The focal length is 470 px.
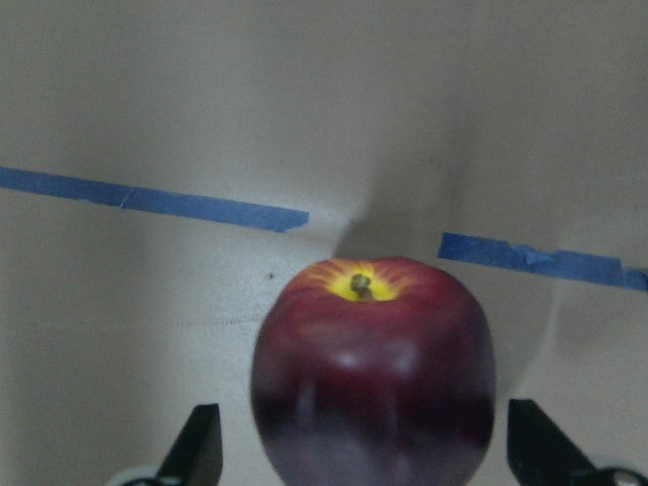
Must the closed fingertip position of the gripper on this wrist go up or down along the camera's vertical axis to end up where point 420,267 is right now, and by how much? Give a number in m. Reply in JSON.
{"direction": "up", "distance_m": 0.049}

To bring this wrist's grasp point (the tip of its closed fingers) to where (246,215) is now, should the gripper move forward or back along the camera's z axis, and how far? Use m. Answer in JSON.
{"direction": "forward", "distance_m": 0.029}

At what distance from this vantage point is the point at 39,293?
0.228 metres

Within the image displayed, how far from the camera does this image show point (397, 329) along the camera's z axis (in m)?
0.128

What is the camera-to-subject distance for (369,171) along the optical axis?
0.565 ft

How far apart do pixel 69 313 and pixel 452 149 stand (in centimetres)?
19.0

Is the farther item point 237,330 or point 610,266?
point 237,330

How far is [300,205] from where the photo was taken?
18.2 cm

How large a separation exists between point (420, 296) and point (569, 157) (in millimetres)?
69

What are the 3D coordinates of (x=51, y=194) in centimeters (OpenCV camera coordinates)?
(-12.4, -2.2, 21.2)

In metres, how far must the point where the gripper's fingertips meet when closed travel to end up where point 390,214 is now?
0.071

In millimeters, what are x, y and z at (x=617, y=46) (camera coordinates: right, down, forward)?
(89, -60, 144)

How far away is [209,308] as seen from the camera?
8.05 inches

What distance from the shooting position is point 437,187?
0.549ft

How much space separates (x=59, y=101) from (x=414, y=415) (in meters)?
0.189

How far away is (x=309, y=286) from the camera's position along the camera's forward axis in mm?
149

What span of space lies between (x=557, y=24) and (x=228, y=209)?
132mm

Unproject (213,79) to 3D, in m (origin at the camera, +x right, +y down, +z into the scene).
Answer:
(-0.043, -0.062, 0.180)

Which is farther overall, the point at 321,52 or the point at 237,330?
the point at 237,330

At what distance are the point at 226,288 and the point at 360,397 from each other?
94 millimetres

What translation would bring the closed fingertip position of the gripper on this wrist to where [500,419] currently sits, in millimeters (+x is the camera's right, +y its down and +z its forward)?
(55, 10, 21)

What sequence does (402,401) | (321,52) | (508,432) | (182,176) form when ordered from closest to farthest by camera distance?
(402,401) → (508,432) → (321,52) → (182,176)

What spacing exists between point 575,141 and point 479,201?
0.116 ft

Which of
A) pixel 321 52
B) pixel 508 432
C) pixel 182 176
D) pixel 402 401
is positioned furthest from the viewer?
pixel 182 176

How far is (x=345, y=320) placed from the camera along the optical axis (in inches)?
5.15

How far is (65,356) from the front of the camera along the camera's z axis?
233 millimetres

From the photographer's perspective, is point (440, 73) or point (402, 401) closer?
point (402, 401)
